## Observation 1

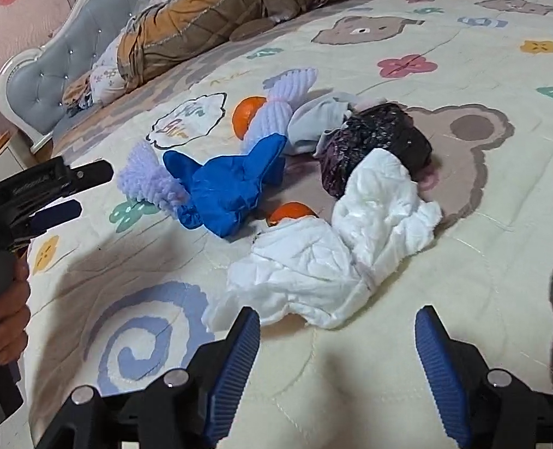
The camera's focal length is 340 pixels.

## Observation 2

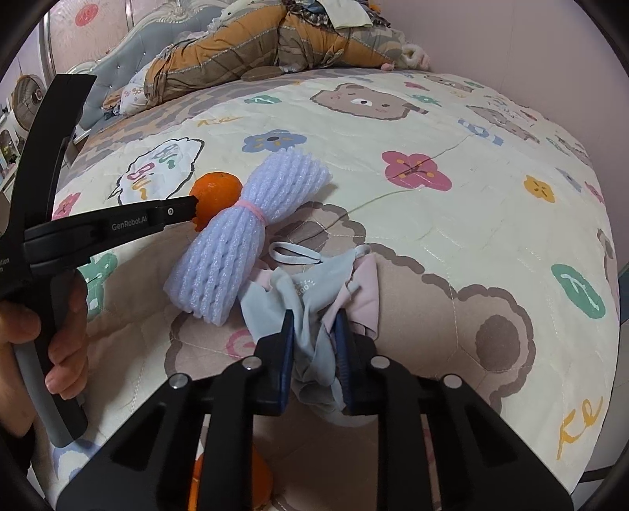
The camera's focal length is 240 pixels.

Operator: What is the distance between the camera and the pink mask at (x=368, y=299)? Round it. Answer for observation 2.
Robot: approximately 13 centimetres
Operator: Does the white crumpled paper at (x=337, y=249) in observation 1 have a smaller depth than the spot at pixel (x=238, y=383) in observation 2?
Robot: no
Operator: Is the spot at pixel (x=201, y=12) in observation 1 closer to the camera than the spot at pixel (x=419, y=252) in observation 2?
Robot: no
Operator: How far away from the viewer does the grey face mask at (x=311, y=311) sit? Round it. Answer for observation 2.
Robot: approximately 12 centimetres
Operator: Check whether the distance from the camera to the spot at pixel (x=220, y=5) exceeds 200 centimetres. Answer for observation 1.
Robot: no
